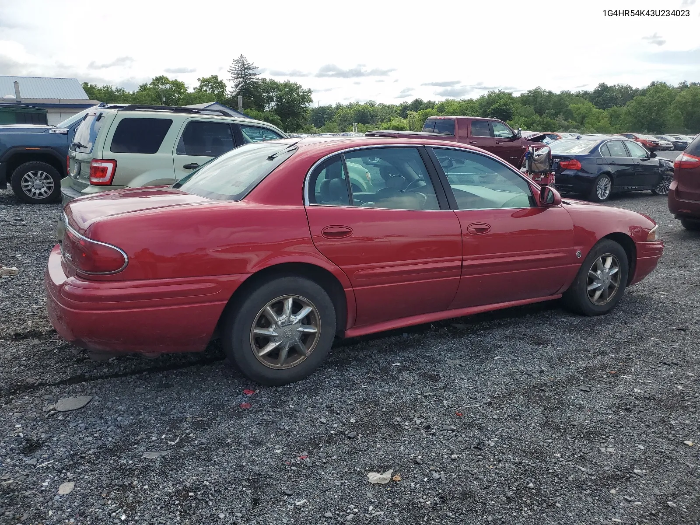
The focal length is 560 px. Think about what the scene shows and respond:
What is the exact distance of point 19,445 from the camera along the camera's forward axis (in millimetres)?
2801

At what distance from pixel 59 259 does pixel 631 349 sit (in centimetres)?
417

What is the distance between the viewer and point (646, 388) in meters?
3.67

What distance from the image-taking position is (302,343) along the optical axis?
357cm

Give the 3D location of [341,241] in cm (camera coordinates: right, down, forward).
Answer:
(-6, -14, 360)

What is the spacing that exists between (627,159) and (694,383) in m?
11.1

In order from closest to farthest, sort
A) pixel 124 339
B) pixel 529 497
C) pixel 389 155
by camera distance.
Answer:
pixel 529 497
pixel 124 339
pixel 389 155

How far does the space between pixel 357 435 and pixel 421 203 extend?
69.8 inches

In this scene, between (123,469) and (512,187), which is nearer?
(123,469)

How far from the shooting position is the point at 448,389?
141 inches

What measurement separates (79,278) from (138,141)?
4753 millimetres

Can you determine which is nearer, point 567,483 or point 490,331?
point 567,483

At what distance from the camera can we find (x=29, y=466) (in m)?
2.64

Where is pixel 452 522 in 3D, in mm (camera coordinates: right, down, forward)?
(438, 1109, 2389)

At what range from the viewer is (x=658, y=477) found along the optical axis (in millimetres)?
2729

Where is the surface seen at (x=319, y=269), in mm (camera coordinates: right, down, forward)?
(-195, 46, 3584)

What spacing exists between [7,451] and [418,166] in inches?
122

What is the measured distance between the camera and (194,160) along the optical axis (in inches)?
301

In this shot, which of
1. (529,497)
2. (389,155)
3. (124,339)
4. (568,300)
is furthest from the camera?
(568,300)

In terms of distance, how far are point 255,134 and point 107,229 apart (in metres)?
5.63

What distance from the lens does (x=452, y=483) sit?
2.65 meters

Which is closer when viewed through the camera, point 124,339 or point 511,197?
point 124,339

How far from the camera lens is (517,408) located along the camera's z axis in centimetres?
336
